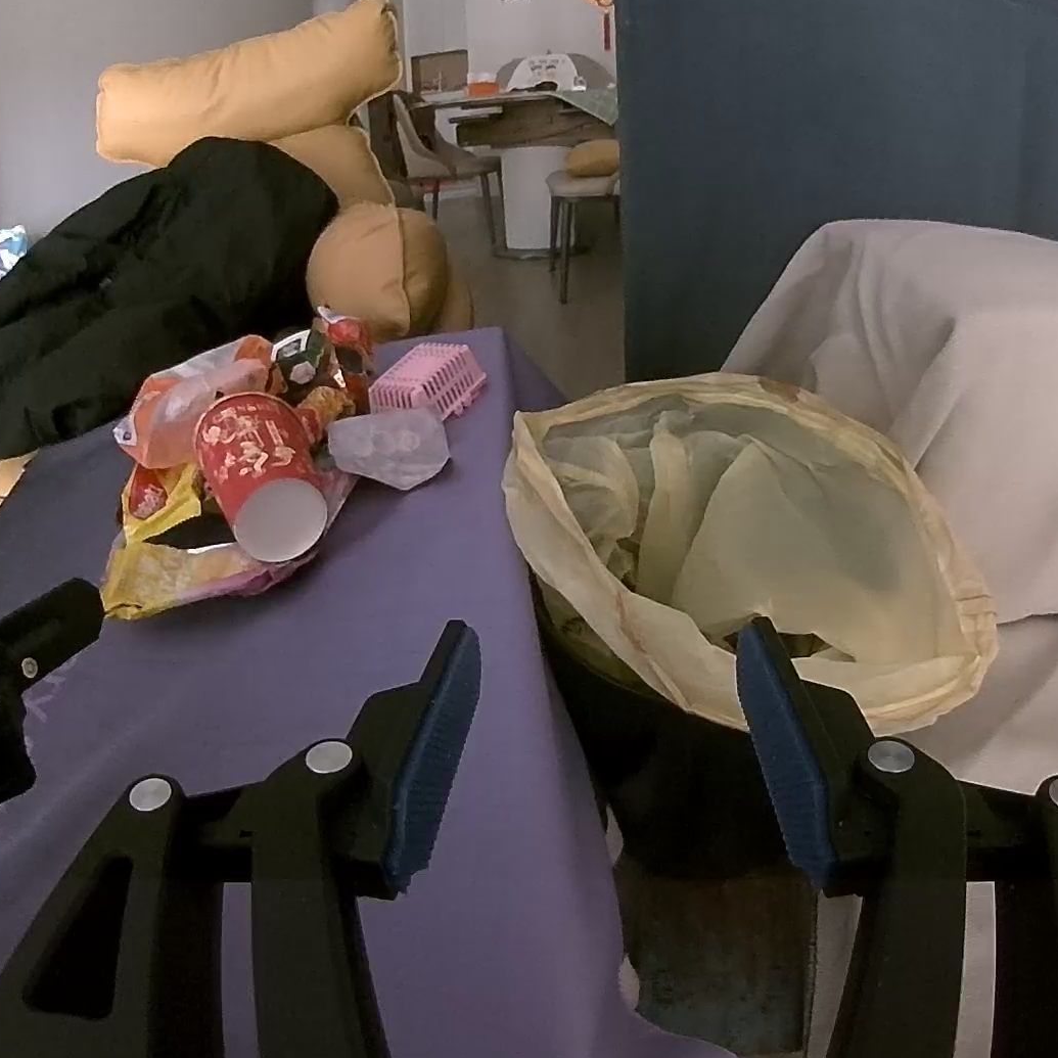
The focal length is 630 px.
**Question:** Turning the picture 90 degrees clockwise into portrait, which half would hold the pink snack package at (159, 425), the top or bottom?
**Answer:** top

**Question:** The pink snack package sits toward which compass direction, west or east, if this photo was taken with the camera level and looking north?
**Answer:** west

